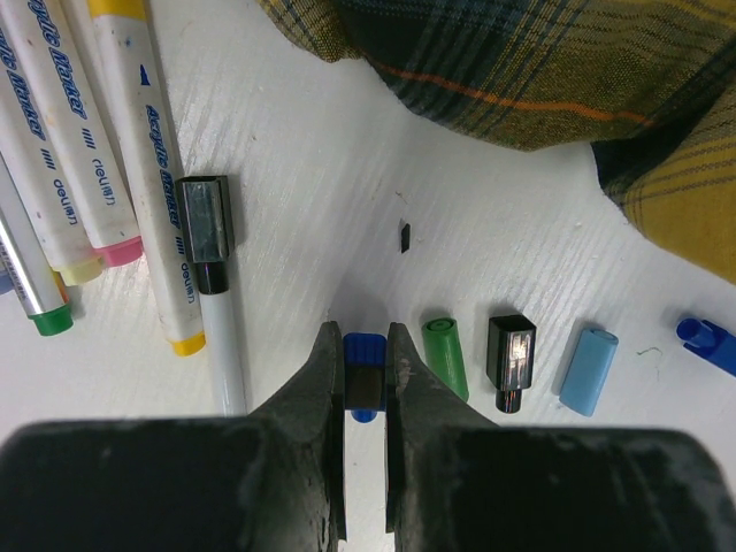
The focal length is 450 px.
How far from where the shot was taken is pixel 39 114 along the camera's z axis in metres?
0.12

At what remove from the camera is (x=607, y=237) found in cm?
15.3

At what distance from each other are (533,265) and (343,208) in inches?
2.64

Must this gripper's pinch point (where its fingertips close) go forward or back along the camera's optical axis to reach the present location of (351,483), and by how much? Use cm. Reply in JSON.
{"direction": "forward", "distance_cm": 2.2}

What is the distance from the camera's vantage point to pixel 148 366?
145mm

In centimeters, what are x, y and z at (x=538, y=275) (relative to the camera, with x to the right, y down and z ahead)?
(5.6, 0.0, 15.4)

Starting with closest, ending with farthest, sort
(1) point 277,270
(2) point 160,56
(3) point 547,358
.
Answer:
(2) point 160,56, (1) point 277,270, (3) point 547,358

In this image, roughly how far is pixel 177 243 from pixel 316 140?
4.9 centimetres

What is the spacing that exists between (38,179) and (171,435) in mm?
115

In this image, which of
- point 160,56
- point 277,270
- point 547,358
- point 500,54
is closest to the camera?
point 500,54

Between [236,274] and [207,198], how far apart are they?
28 mm

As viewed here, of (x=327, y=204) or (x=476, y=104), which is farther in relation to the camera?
(x=327, y=204)

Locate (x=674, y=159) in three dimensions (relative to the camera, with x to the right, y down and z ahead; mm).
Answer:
(62, -24, 92)

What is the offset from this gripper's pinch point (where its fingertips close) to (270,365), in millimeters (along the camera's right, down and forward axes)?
(-33, 11, 2)

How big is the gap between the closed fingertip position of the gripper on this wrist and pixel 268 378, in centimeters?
3.8

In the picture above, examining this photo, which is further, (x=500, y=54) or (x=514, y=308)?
(x=514, y=308)

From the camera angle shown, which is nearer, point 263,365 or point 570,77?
point 570,77

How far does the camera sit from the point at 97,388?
145mm

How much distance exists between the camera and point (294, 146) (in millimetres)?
130

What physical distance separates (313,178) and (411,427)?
8.6 cm

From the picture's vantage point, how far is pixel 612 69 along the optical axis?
9.7cm

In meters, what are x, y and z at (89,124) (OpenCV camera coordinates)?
(-0.075, -0.039, 0.116)

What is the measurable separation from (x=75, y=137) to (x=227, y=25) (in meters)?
0.05

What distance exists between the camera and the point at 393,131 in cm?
13.2

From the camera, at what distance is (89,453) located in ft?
0.11

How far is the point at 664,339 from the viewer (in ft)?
0.56

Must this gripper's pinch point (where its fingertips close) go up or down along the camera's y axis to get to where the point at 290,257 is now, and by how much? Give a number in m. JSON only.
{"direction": "up", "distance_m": 0.025}
